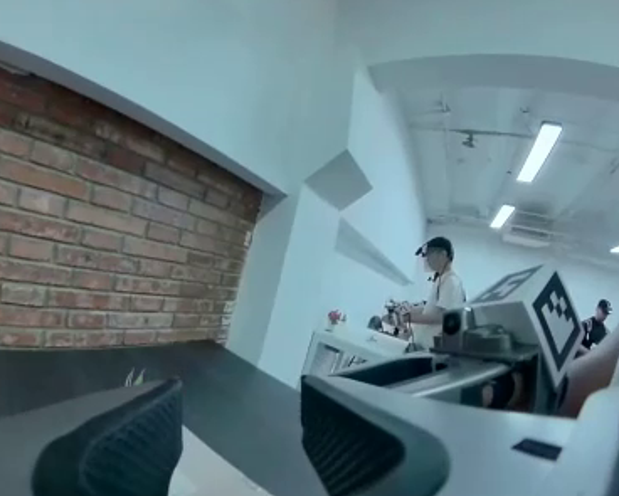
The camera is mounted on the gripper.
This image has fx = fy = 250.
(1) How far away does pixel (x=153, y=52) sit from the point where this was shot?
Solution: The distance from the camera to pixel (x=153, y=52) is 44.5 centimetres.
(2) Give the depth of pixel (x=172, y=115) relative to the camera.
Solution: From the lens, pixel (x=172, y=115) is about 52.7 centimetres away.
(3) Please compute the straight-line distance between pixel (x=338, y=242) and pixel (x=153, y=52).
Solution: In the real scene, pixel (x=338, y=242) and pixel (x=153, y=52) are separated by 159.4 centimetres, point to point.
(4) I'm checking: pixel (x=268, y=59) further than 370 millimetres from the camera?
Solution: Yes
